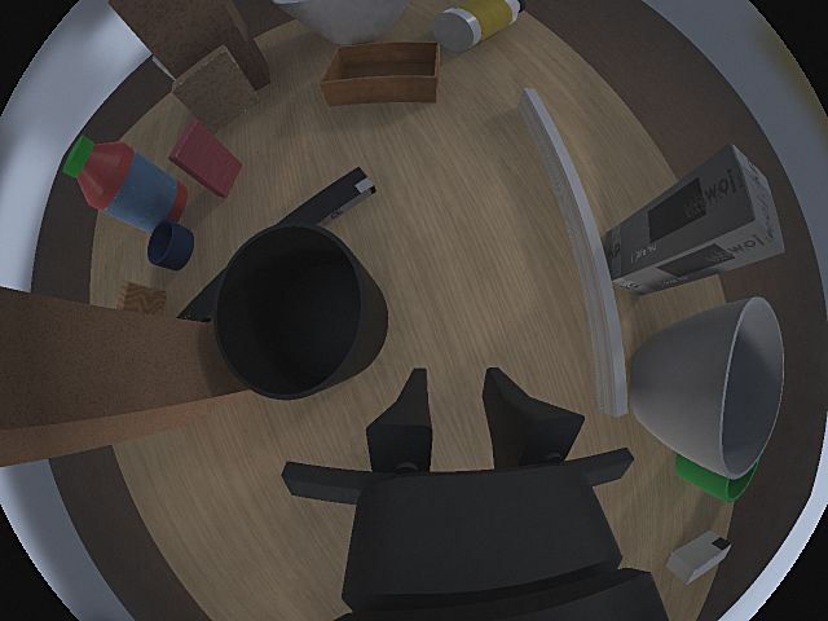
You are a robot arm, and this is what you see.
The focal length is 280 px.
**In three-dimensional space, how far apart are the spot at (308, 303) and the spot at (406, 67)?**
22.3 cm

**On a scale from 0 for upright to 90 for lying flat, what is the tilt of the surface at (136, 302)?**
0 deg

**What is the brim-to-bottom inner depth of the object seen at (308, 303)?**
5.9 cm

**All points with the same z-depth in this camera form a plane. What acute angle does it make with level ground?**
8 deg

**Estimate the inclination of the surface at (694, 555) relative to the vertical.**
0 deg

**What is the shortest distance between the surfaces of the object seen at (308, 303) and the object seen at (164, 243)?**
10.4 cm

